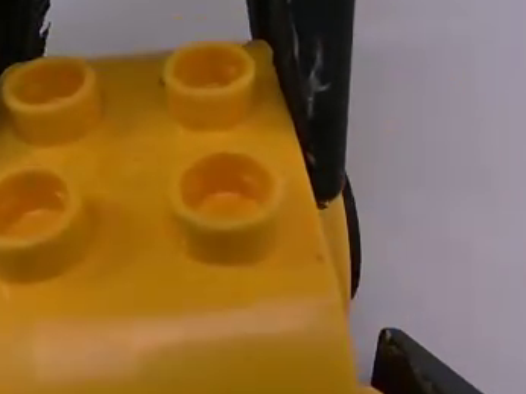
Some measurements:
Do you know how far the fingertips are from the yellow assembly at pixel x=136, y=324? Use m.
0.044 m
